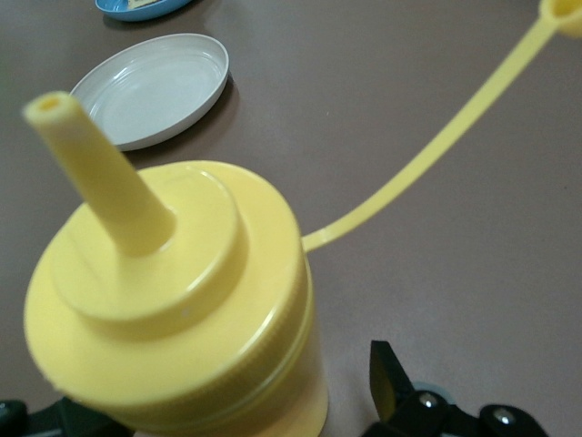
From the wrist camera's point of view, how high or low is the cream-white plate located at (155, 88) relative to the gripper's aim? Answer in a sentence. Go 18.6 cm up.
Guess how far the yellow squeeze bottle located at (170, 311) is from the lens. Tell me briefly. Close to 7.4 cm.
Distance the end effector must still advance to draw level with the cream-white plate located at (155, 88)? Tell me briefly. 27.9 cm forward.
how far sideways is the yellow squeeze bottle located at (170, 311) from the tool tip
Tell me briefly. Just about 1.6 cm to the left.
